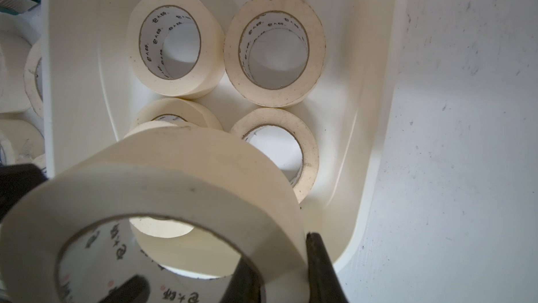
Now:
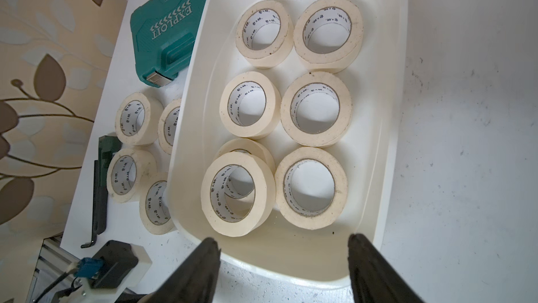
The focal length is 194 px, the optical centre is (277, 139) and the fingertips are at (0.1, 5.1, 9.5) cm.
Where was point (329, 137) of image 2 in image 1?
[295, 94]
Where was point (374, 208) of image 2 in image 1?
[354, 184]
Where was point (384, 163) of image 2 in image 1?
[371, 130]
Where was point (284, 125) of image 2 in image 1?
[232, 78]
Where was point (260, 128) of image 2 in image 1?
[196, 82]
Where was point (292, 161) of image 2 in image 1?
[246, 128]
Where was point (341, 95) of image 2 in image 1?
[311, 32]
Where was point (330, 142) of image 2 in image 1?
[296, 100]
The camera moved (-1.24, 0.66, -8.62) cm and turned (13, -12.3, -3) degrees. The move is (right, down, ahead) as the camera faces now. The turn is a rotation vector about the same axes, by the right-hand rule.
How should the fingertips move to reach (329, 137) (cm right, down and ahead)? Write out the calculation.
Same point in image 1: (295, 94)
Lens distortion: small
Corrected for the turn = (295, 94) rotated by (-13, 12.3, 3) degrees = (339, 140)
Shift in x = 339 − 329 = 10 px
Pixels from centre = 339 − 277 = 62 px
Depth = (focal length × move right − pixels from centre × move ahead) / shift = (194 × (-1.24) − 62 × (-8.62)) / 10 = (-240.56 − (-534.44)) / 10 = 293.88 / 10 = 29.4 cm
Right of the camera = (x − centre x) × depth / focal length = (329 − 277) × 29.4 / 194 = 7.9 cm
Down from the camera = (y − centre y) × depth / focal length = (137 − 139) × 29.4 / 194 = -0.3 cm
From the fingertips = (right, down, depth) − fingertips = (7.9, -0.3, 29.4) − (0.1, 5.1, 9.5) = (7.8, -5.4, 19.9) cm
Between the fingers? no
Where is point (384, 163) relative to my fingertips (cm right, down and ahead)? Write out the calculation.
Same point in image 1: (371, 130)
Lens distortion: small
Corrected for the turn = (371, 130) rotated by (-13, 12.3, 3) degrees = (431, 184)
Shift in x = 431 − 384 = 47 px
Pixels from centre = 431 − 277 = 154 px
Depth = (focal length × move right − pixels from centre × move ahead) / shift = (194 × (-1.24) − 154 × (-8.62)) / 47 = (-240.56 − (-1327.48)) / 47 = 1086.92 / 47 = 23.1 cm
Right of the camera ≈ 12.7 cm
Down from the camera ≈ 2.7 cm
From the fingertips = (right, down, depth) − fingertips = (12.7, 2.7, 23.1) − (0.1, 5.1, 9.5) = (12.6, -2.4, 13.6) cm
Between the fingers? no
